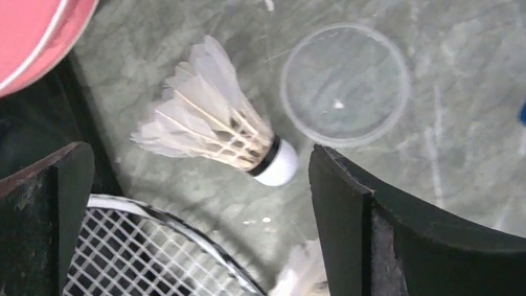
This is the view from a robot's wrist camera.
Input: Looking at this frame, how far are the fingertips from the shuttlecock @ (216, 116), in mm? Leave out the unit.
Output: 66
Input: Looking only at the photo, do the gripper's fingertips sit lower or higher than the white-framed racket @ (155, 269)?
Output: higher
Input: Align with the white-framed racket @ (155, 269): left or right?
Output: left
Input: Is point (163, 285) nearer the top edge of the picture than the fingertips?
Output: no
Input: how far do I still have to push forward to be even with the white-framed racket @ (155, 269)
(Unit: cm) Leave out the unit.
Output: 1.7
